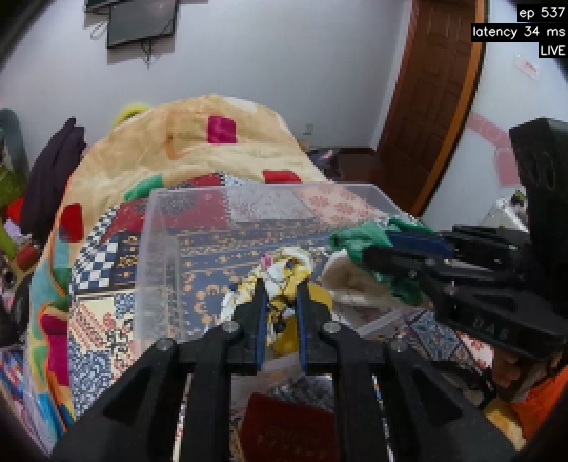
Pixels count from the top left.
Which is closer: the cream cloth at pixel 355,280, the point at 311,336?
point at 311,336

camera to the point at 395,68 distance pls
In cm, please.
146.1

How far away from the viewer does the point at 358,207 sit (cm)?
27.4

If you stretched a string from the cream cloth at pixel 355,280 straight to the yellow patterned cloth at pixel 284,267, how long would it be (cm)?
6.9

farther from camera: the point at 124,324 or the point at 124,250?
point at 124,250

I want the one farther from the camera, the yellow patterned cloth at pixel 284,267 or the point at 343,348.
yellow patterned cloth at pixel 284,267

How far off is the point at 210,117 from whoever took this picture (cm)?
52.1

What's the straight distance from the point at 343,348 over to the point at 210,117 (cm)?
61.6

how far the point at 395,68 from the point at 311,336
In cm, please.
235.1

